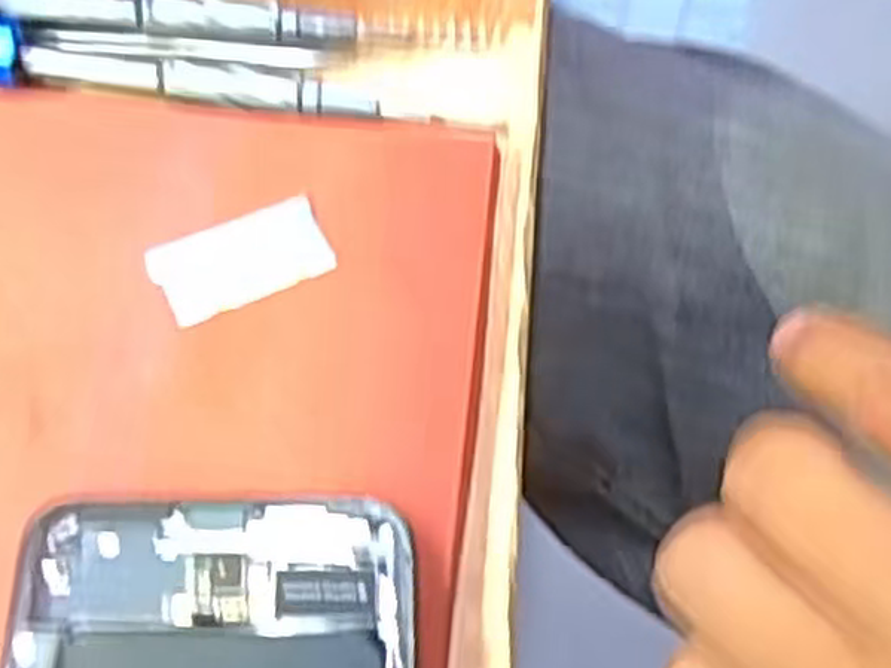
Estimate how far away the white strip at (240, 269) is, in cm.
23.9
